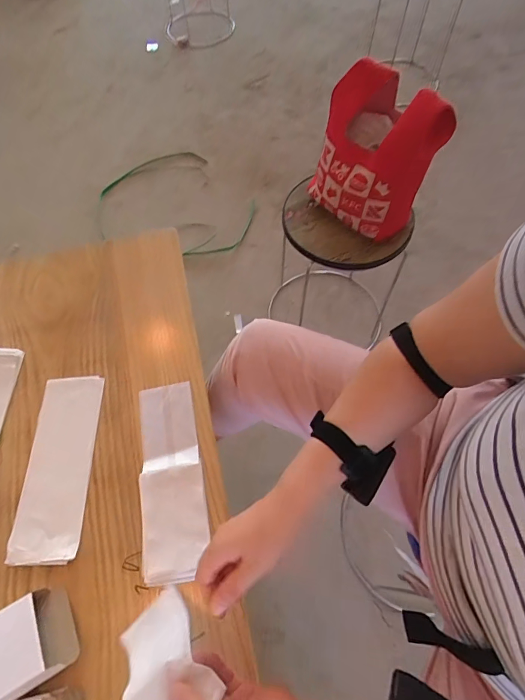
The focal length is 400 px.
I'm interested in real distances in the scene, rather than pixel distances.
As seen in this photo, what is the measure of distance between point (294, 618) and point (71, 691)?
1.900ft

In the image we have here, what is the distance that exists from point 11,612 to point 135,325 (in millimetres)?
412

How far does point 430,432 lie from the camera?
49.6 centimetres

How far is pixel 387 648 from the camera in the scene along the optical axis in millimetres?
862

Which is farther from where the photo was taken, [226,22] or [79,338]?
[226,22]

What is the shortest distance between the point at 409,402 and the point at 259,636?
754 millimetres

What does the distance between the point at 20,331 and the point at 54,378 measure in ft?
0.39

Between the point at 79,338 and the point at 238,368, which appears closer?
the point at 238,368

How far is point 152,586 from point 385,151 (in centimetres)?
72.8

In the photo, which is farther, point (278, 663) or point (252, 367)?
point (278, 663)

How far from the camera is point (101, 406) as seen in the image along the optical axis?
60.1 cm

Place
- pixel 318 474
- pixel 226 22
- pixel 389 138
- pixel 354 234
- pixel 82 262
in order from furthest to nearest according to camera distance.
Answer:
pixel 226 22 → pixel 354 234 → pixel 82 262 → pixel 389 138 → pixel 318 474

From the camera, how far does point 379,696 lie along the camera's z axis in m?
0.82

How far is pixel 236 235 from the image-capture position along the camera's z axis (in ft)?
4.85

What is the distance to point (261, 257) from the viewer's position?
4.377 feet

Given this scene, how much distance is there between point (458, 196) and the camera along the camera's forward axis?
1.51 meters

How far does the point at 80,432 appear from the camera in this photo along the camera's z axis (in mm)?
576

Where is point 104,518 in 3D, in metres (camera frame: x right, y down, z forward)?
(-0.208, 0.222, 0.527)

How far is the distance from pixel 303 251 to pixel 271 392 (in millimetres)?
394

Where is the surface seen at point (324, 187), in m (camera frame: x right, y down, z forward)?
(0.127, -0.332, 0.815)

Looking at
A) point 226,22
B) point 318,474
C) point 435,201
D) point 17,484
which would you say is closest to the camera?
point 318,474

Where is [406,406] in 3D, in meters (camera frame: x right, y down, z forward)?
(0.150, 0.059, 0.417)

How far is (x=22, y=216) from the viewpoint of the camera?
1776 mm
